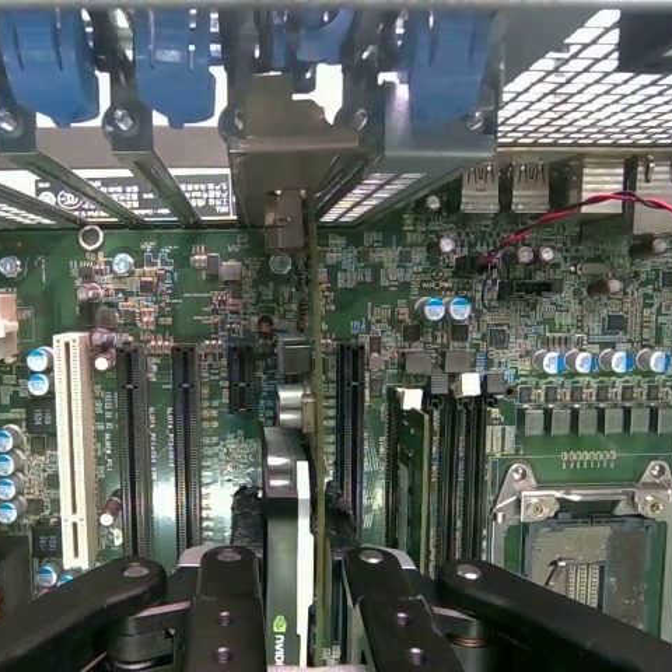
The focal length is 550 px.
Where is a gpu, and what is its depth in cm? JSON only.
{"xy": [291, 532], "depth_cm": 12.9}
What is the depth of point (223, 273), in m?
0.206
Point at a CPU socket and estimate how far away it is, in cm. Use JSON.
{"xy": [578, 525], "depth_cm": 21.6}
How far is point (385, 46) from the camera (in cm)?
9.2
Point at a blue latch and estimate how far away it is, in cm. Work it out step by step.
Location: (172, 63)
Opposite edges: (134, 70), (210, 65)
Apparent size = √((210 − 134)² + (70 − 65)²) = 76 px
Actual size ≈ 1.2 cm
Depth = focal length × actual size / apparent size = 550 × 1.2 / 76 = 8.7 cm
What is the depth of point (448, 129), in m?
0.096
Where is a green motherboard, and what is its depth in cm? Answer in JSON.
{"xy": [209, 280], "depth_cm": 20.6}
